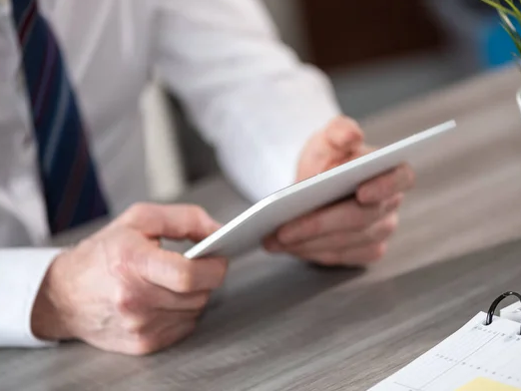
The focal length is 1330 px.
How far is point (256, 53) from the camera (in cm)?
145.2
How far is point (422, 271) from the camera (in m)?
1.083
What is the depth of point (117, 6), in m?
1.452
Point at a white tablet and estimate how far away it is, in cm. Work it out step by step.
Location: (310, 196)
Opposite edges: (187, 256), (454, 123)
Apparent size = √((454 - 187)² + (256 - 123)²) = 298 px
True size ≈ 23.0 cm
Depth = focal length · true size / apparent size = 1330 · 23.0 / 298 = 102.7 cm
